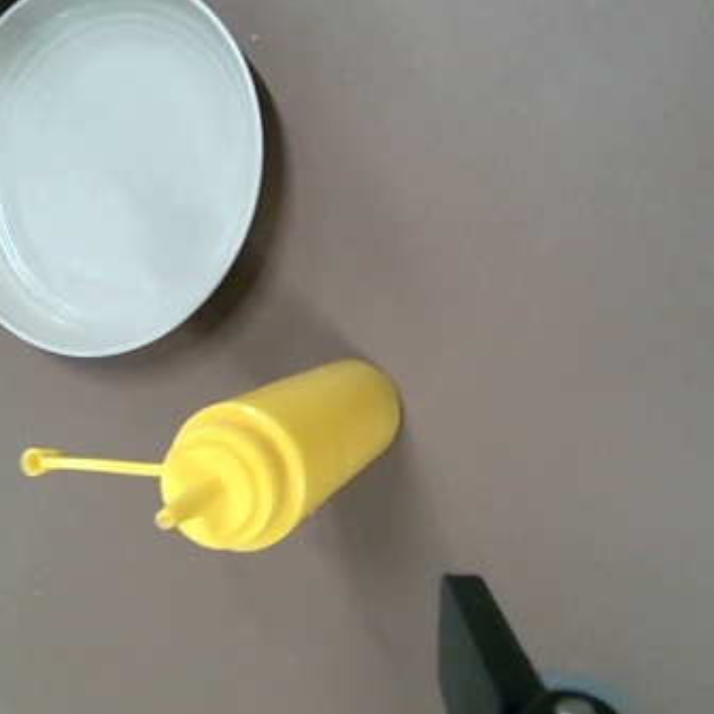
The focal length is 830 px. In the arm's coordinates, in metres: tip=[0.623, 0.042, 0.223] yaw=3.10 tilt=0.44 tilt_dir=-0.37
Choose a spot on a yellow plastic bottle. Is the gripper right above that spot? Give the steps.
Yellow plastic bottle: pixel (251, 464)
Where the gripper would land: (438, 432)
Gap right in the image: about -0.025 m
Gap up in the image: about 0.009 m, after correcting for the viewing angle (in raw pixels, the point is below the landing spot)
Image right, in the arm's axes = (cos(yaw), sin(yaw)) = (cos(3.10), sin(3.10)) = (-0.999, 0.042)
Image up, in the arm's axes = (-sin(yaw), cos(yaw)) = (-0.042, -0.999)
Move = gap right * image right + gap up * image up = -0.025 * (-0.999, 0.042) + 0.009 * (-0.042, -0.999) = (0.025, -0.010) m
Goal = tip + move = (0.623, 0.042) + (0.025, -0.010) = (0.648, 0.032) m
Distance to move = sqrt(0.025^2 + (-0.010)^2) = 0.027 m
Lined up (within 0.02 m)? 0.027 >= 0.02, so no
